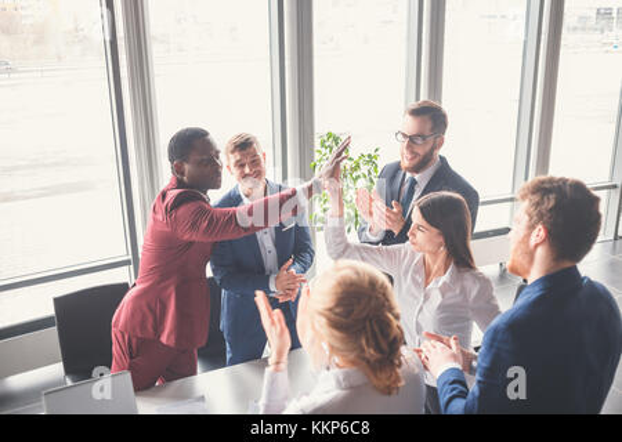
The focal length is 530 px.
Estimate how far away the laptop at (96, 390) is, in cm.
166.8
